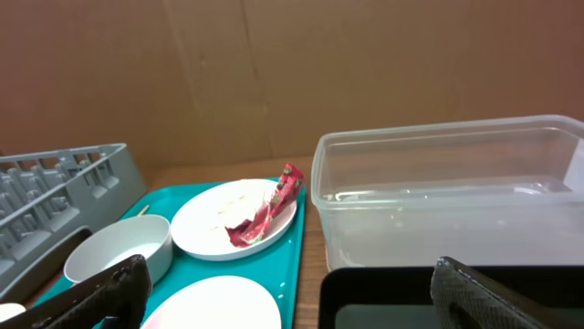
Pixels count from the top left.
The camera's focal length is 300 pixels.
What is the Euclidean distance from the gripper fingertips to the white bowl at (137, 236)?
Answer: 393 millimetres
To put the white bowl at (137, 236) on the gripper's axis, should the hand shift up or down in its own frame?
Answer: down
